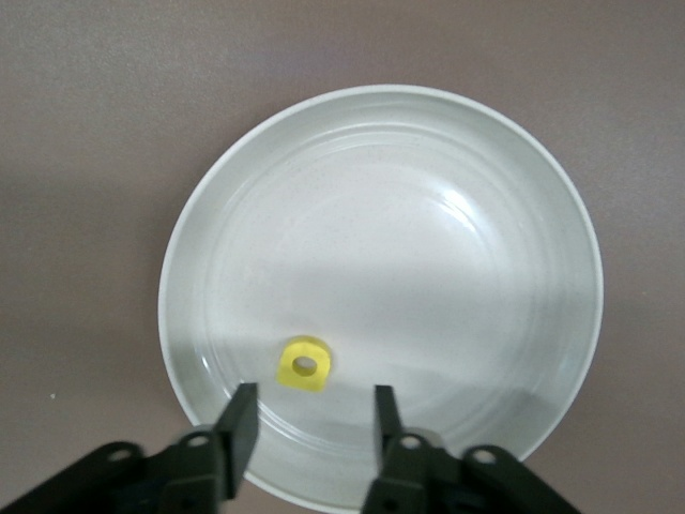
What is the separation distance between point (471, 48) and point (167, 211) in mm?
158

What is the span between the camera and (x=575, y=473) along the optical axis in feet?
0.756

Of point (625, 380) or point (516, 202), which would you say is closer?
point (516, 202)

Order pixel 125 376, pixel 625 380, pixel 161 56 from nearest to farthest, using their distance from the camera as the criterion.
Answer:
pixel 161 56 → pixel 125 376 → pixel 625 380

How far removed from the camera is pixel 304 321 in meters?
0.200

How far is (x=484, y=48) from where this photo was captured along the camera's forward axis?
0.189 metres

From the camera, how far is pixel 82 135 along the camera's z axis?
7.13 inches

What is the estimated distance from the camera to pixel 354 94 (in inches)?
6.41

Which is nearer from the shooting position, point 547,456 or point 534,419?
point 534,419

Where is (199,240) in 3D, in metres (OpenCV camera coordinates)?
(-0.062, -0.008, 0.176)

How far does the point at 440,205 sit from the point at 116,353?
0.171m

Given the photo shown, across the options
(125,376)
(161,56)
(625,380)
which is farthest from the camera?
(625,380)

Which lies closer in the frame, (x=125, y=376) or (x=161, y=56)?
(x=161, y=56)

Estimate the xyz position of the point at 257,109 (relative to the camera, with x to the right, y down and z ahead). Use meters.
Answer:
(-0.039, -0.067, 0.185)

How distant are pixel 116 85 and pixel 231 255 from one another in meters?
0.089

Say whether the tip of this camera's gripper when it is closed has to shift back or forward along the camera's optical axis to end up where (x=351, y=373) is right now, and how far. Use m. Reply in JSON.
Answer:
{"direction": "forward", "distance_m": 0.043}

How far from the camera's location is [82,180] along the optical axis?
184 mm

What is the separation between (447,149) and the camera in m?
0.185

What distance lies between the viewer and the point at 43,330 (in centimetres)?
19.5

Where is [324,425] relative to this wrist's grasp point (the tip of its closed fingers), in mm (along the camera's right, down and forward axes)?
(0, 26, 47)

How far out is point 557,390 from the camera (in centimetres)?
19.9

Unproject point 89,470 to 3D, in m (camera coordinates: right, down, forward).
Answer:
(-0.064, 0.053, 0.103)

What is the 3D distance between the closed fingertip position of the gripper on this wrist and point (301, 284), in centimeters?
5.9

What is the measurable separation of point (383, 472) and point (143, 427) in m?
0.157

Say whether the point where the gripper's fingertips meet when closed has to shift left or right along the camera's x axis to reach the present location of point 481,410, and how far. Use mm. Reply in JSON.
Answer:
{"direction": "right", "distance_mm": 81}

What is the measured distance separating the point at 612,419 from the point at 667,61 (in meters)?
0.186

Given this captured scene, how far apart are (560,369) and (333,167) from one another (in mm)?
145
